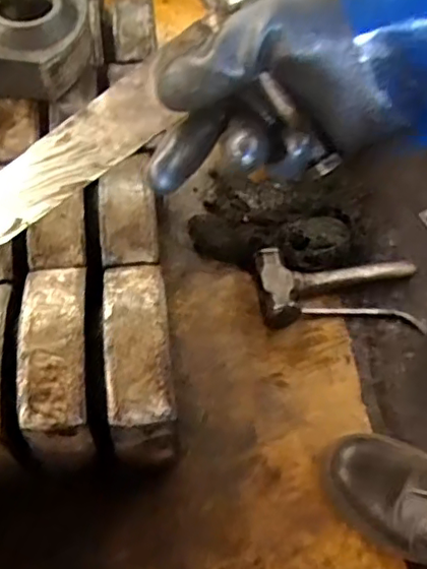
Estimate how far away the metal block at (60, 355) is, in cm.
55.8
